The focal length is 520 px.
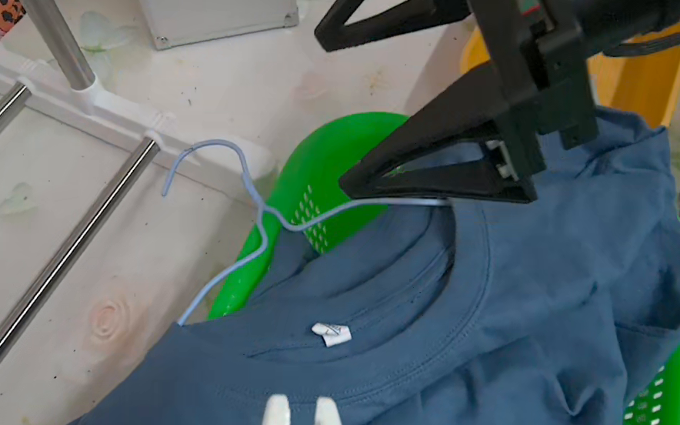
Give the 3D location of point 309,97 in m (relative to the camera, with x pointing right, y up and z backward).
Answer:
(-0.033, 0.108, -0.528)

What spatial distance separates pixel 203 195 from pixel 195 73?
0.494ft

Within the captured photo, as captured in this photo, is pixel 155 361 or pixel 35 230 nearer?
pixel 155 361

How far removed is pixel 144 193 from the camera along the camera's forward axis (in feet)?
1.549

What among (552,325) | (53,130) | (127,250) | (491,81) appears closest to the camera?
(491,81)

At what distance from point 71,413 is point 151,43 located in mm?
376

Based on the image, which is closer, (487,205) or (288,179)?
(487,205)

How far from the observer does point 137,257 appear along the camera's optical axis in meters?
0.439

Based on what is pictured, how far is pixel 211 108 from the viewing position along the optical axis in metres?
0.525

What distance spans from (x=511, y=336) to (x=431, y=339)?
4.5cm

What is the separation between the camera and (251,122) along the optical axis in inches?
20.24

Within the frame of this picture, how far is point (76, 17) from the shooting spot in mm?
604

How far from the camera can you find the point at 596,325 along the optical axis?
29.3cm

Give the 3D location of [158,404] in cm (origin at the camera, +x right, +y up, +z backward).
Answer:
(-8.9, -8.7, -24.2)

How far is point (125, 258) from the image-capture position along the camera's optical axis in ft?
1.440

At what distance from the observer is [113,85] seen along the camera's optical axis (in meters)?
0.544

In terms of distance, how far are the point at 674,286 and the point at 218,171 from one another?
0.334 metres

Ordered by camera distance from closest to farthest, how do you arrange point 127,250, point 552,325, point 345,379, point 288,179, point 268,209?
point 345,379 → point 552,325 → point 268,209 → point 288,179 → point 127,250

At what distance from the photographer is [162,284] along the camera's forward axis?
1.397ft

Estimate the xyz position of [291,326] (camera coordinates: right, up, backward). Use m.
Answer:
(-0.027, -0.056, -0.270)

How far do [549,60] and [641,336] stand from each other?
0.191m

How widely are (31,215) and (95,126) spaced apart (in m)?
0.098

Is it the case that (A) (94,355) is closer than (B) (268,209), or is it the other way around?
(B) (268,209)
